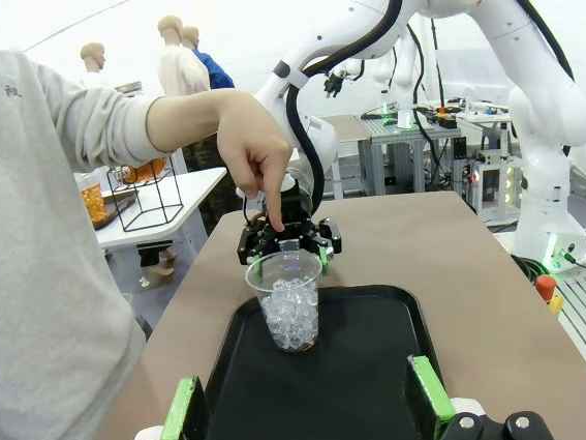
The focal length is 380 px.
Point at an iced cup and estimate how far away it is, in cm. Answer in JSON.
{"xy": [288, 292], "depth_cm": 42.0}
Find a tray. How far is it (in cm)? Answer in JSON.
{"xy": [311, 423], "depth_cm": 36.6}
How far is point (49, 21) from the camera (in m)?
2.933
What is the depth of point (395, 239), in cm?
69.1
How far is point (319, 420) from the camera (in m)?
0.369
